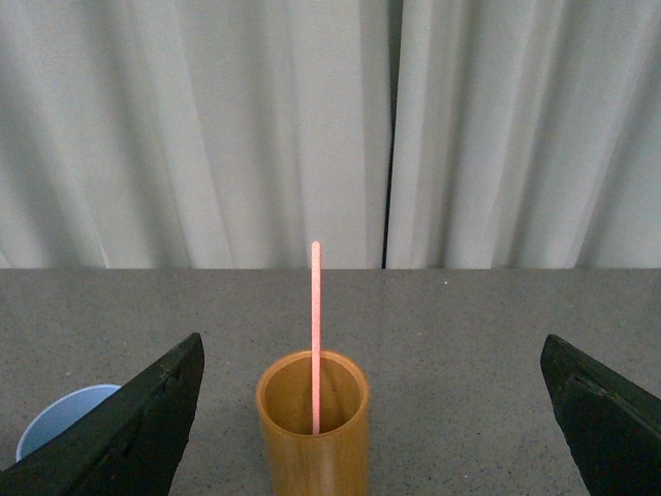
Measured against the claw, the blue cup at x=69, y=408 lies left.
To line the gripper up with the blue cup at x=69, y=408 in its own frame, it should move 0.214 meters left and 0.196 meters down.
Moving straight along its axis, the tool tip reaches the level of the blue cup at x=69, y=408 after 0.139 meters.
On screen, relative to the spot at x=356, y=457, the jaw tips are higher.
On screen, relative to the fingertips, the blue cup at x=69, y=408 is lower.
